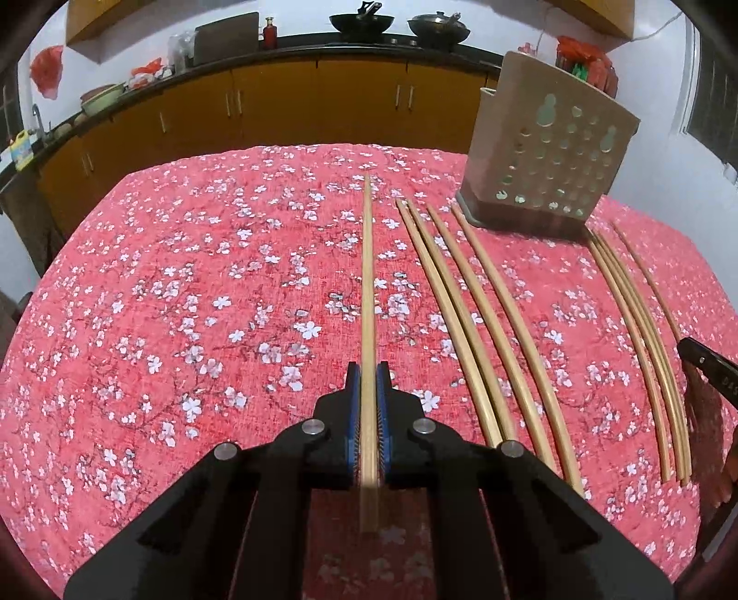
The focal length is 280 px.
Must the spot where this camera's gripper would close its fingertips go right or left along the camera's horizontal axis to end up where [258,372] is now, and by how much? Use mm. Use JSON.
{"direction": "left", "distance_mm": 53}

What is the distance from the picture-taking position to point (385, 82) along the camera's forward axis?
37.87 inches

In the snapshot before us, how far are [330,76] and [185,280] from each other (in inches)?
47.25

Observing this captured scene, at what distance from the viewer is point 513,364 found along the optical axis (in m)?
0.133

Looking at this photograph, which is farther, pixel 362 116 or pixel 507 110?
pixel 362 116

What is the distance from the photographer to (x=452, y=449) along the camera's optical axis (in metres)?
0.068

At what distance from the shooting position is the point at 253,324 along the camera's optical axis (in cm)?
14.4

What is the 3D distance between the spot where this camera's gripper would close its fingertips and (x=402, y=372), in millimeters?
17

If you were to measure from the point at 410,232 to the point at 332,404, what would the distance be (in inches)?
5.63

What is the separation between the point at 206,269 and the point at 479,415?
18.3cm

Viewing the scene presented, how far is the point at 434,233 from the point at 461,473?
0.175 meters

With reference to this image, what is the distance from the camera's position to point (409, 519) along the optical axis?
0.089 m

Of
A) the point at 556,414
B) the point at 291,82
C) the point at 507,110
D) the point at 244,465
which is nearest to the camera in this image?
the point at 244,465

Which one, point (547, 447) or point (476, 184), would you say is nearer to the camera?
point (547, 447)

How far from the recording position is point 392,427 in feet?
0.265

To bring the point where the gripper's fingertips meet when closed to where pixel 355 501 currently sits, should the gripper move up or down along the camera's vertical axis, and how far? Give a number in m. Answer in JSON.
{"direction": "down", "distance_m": 0.046}

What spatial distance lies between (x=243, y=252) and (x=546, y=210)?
24.2 centimetres

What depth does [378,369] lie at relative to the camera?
11.4cm

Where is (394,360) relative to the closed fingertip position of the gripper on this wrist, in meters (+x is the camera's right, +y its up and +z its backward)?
(0.013, 0.005, -0.006)

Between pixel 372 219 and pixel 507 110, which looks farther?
pixel 372 219

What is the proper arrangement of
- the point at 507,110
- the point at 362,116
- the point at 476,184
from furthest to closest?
the point at 362,116 > the point at 476,184 > the point at 507,110

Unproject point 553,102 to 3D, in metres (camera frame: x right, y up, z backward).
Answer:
(0.122, 0.130, -0.123)

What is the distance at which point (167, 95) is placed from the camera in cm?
80.8

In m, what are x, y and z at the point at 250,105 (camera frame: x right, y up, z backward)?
(-0.525, 0.866, -0.968)

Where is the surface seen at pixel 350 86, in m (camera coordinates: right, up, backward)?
(-0.077, 0.913, -0.965)

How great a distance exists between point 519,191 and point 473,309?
0.110m

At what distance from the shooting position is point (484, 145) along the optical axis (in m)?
0.178
